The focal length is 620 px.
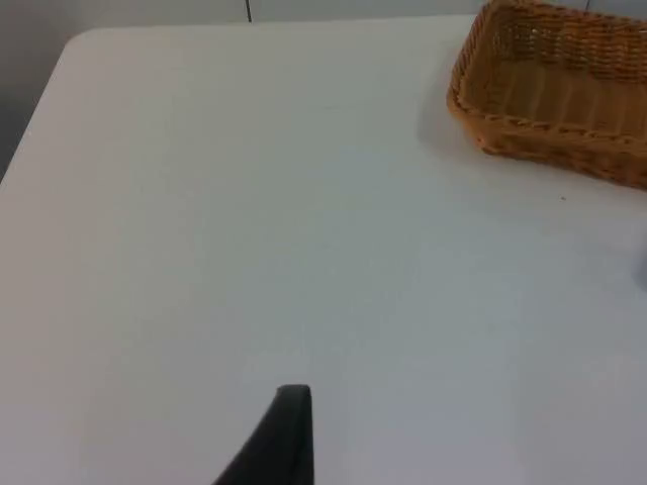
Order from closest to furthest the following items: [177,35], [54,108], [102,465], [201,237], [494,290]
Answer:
[102,465]
[494,290]
[201,237]
[54,108]
[177,35]

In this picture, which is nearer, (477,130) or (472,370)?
(472,370)

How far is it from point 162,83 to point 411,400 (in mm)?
443

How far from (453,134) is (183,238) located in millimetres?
276

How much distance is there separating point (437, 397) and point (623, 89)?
387 mm

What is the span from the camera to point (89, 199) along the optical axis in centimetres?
55.9

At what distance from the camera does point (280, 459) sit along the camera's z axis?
0.087 metres

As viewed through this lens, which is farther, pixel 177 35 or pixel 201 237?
pixel 177 35

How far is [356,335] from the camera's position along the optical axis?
0.458 m

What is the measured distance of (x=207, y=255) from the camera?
20.19 inches

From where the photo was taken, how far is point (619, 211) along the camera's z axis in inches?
20.91

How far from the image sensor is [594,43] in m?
0.614

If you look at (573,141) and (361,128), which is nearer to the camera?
(573,141)

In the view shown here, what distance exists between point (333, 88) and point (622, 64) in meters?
0.287

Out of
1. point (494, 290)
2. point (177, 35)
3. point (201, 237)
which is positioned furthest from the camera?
point (177, 35)

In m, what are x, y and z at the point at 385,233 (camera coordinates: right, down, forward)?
(0.049, -0.017, 0.523)

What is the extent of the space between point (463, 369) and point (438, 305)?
0.184 ft

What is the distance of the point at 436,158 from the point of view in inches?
22.90

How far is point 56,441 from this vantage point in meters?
0.413

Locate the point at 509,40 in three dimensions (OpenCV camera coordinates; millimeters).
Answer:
(185, -217, 637)

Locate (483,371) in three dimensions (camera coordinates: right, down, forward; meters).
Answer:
(0.110, 0.083, 0.437)

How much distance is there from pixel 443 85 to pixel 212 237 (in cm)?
30.3

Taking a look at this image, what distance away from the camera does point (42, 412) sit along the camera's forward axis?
0.426 meters
